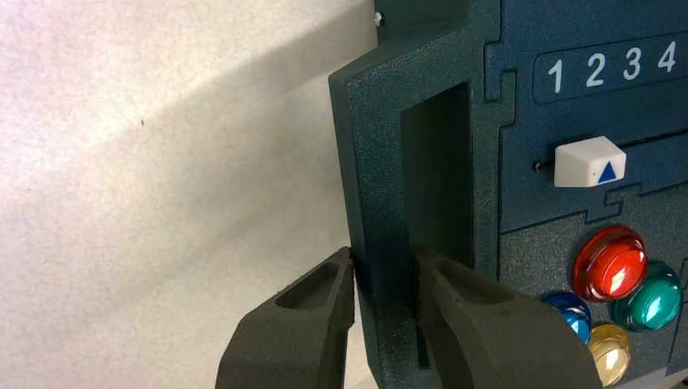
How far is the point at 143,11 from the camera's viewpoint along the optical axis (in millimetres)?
158

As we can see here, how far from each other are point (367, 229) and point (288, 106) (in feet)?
0.303

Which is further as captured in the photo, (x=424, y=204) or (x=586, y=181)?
(x=424, y=204)

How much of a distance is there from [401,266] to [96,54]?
147 millimetres

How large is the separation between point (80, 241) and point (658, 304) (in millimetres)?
253

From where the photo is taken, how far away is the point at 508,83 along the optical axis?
0.115 meters

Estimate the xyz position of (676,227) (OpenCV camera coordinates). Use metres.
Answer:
(0.139, 0.014, 0.158)

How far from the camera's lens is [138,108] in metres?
0.169

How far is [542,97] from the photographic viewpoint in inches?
4.71

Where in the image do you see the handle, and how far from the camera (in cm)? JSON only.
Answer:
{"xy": [378, 202], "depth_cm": 11.5}

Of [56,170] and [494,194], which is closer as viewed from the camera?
[494,194]

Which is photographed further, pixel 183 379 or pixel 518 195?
pixel 183 379

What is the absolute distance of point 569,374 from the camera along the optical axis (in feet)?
0.224

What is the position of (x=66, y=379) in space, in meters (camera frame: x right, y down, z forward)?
(-0.140, 0.094, 0.199)

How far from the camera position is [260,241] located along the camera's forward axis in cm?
20.3

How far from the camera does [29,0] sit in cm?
14.8

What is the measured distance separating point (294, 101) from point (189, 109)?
4.7cm

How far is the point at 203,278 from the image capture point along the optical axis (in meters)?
0.201
